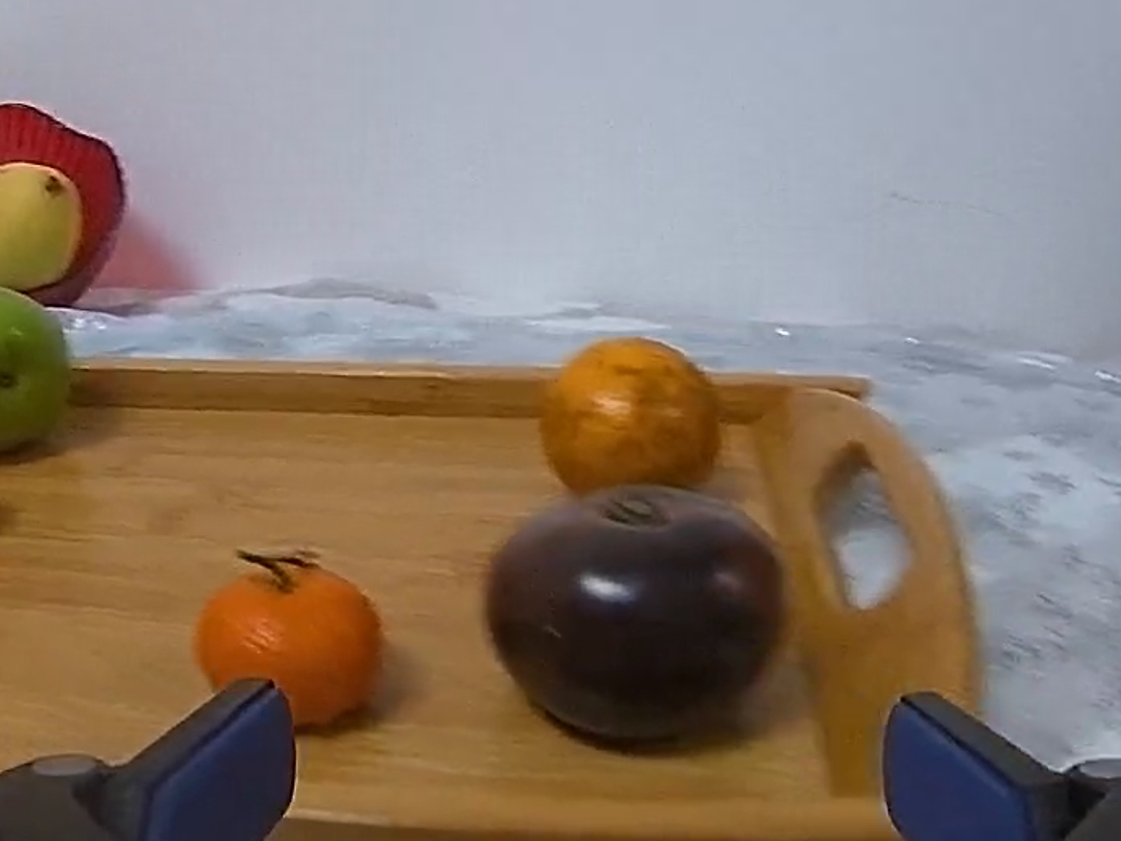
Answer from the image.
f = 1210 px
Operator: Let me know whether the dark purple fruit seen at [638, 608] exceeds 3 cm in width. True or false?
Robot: True
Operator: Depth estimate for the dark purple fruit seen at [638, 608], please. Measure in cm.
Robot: It's roughly 23.3 cm from the lens.
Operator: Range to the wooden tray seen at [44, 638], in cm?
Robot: Around 28.1 cm.
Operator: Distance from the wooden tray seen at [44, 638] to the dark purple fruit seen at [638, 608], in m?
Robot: Looks like 0.157 m.
